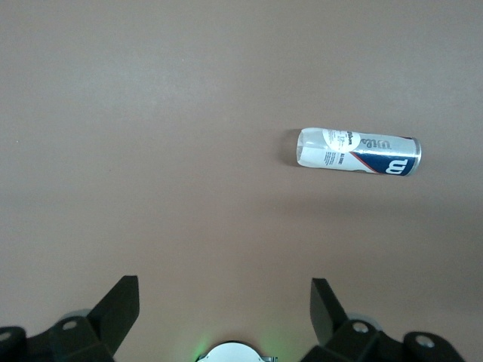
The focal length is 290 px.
end effector advance needed to reach the can located at (322, 147): 37.2 cm
claw alignment to the can located at (322, 147): right by 15.1 cm, up by 9.6 cm
